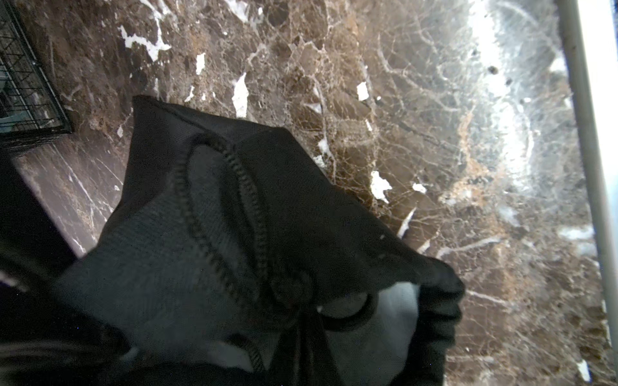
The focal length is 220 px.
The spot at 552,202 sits 110 mm from the camera.
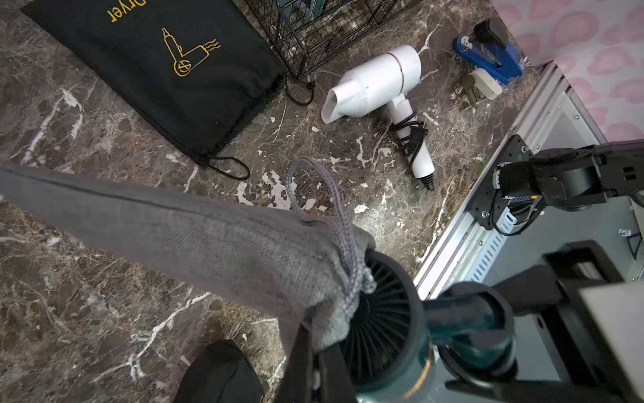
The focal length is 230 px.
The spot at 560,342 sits 132 mm from the camera.
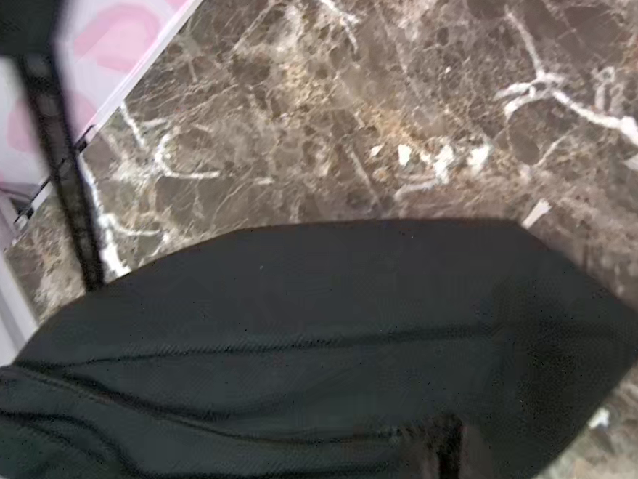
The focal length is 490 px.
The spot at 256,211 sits 288 mm from the camera.
